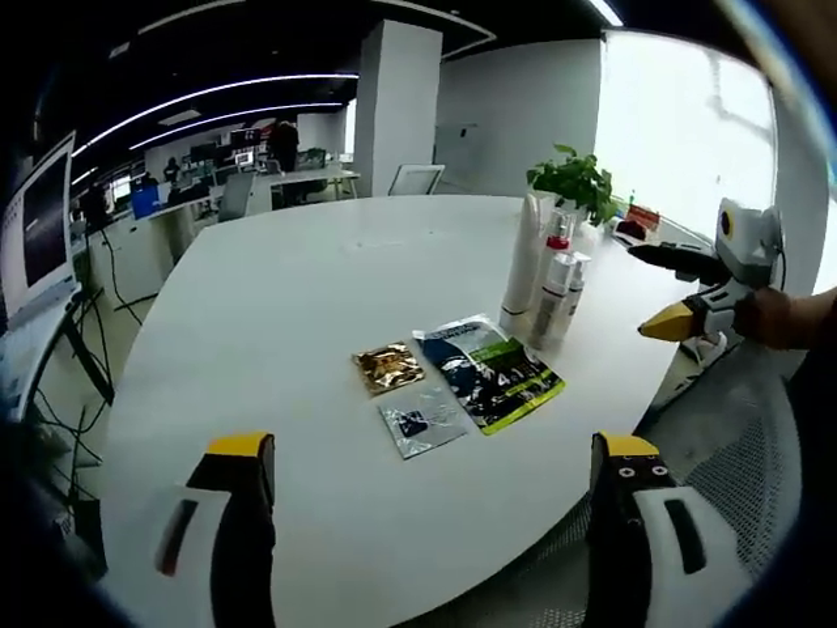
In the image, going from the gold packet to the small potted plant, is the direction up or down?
up

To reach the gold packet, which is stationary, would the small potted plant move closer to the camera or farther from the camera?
closer

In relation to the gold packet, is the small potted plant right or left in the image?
right

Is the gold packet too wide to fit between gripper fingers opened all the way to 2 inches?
yes

